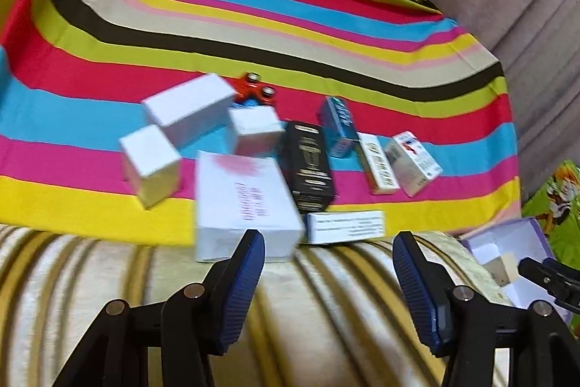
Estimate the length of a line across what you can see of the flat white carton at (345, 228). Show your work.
Actual size ~ 2.5 cm
Edges: (344, 212), (346, 242)
Apparent size = sqrt((346 - 344)**2 + (242 - 212)**2) = 30 px
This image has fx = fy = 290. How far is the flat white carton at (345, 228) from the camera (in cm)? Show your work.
Depth = focal length * actual size / apparent size = 290 * 2.5 / 30 = 24.2 cm
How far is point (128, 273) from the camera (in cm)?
12.5
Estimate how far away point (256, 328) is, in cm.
12.5
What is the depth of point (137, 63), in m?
0.274
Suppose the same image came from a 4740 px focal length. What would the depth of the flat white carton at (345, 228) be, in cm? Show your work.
Depth = focal length * actual size / apparent size = 4740 * 2.5 / 30 = 395.0 cm
